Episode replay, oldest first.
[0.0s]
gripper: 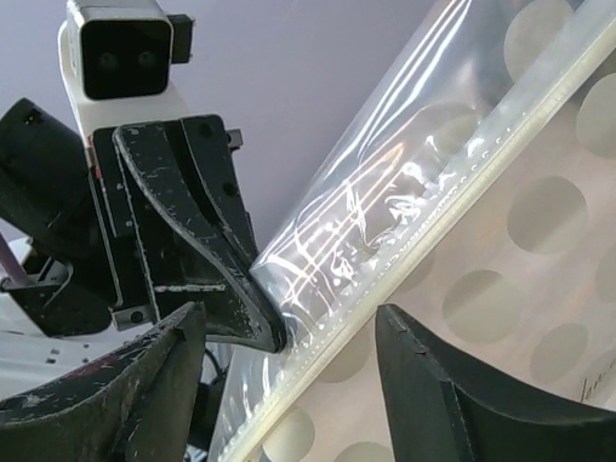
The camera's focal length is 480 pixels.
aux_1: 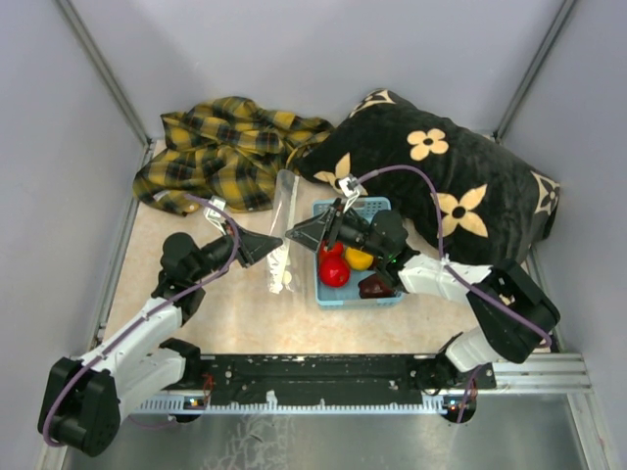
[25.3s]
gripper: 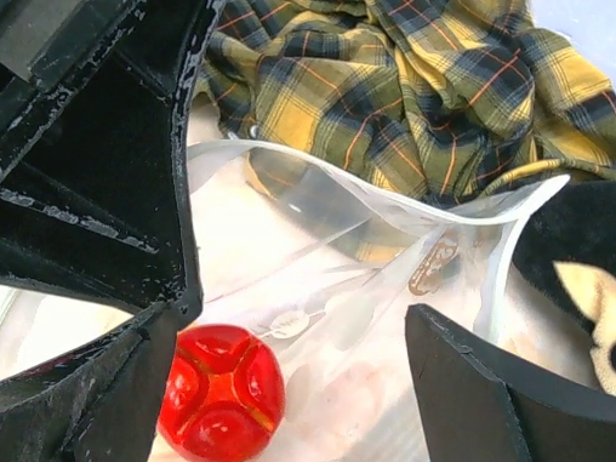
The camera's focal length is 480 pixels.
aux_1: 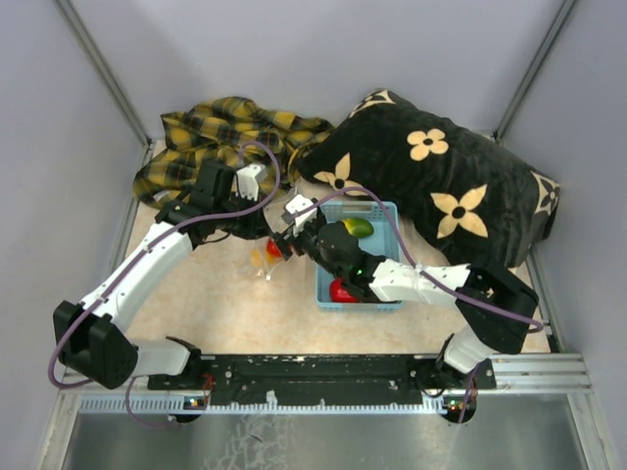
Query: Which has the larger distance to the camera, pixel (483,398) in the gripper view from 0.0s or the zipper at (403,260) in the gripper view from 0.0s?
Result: The zipper at (403,260) in the gripper view from 0.0s, by depth.
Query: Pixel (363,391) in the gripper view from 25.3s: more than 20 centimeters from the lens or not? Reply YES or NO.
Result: YES
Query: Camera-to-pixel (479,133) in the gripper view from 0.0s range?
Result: About 13.1 centimeters from the camera.
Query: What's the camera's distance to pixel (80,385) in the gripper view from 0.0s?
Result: Maybe 8.3 centimeters.
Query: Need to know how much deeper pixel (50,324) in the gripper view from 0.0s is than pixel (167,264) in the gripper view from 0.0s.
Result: The gap is 11.1 centimeters.
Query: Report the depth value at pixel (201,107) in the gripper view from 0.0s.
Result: I'd say 65.2 centimeters.
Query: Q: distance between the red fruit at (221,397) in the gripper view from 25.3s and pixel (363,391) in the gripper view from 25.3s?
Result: The distance is about 16.9 centimeters.
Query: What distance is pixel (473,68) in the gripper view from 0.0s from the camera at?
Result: 13.7 centimeters, roughly.
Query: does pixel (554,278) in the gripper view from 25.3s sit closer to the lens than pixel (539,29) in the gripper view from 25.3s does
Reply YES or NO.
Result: YES
